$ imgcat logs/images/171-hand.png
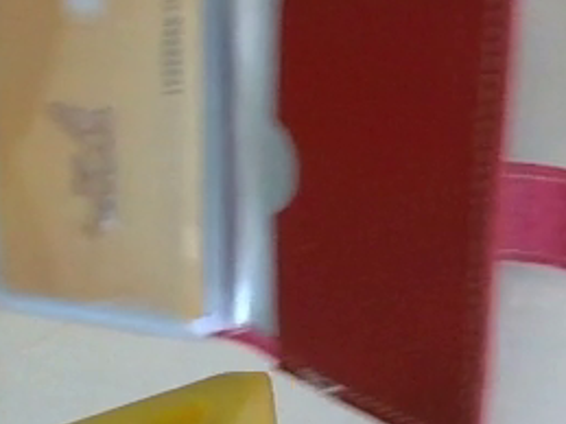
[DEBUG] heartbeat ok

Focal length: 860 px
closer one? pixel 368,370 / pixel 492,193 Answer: Pixel 492,193.
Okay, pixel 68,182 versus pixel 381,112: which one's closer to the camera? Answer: Pixel 381,112.
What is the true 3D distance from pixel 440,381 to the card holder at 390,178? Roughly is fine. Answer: 44 mm.
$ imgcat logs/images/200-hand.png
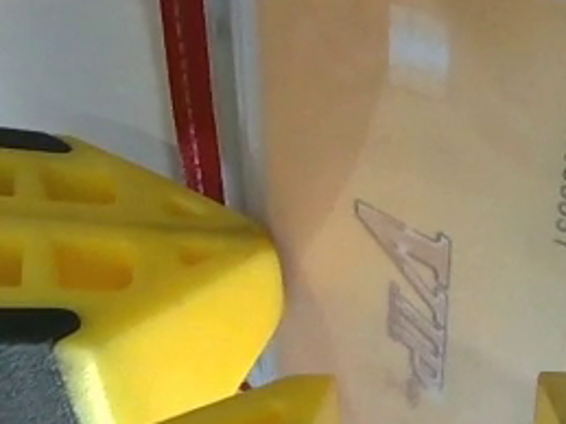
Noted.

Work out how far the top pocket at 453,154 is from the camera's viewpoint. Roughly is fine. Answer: 102 mm.
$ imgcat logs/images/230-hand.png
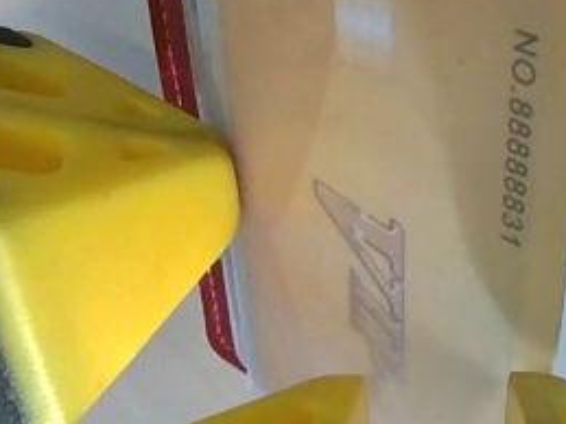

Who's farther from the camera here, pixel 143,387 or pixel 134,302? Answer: Pixel 143,387.
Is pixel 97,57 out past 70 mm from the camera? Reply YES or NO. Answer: YES.
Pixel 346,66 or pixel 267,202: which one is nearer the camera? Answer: Pixel 346,66.
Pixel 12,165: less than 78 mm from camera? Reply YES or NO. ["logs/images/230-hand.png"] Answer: NO.
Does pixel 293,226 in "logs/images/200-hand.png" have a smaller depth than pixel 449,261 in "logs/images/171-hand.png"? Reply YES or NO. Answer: YES.
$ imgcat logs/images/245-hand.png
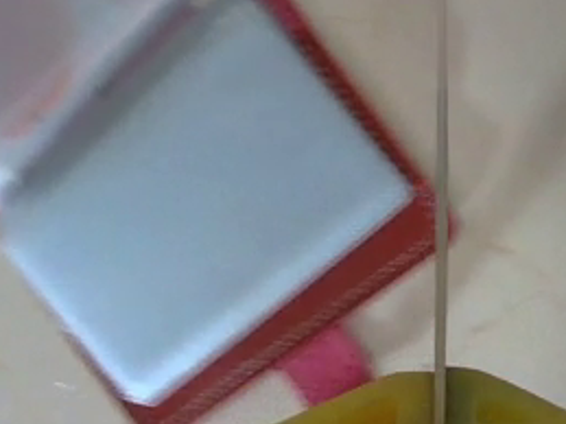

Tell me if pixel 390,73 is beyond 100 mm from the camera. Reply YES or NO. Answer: YES.
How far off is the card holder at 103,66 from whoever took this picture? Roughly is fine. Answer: 205 mm.
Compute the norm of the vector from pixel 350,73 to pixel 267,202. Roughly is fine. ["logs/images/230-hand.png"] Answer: 33 mm.
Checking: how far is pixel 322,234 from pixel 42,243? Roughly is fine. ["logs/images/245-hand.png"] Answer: 72 mm.
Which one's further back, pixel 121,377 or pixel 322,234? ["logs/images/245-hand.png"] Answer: Pixel 121,377.
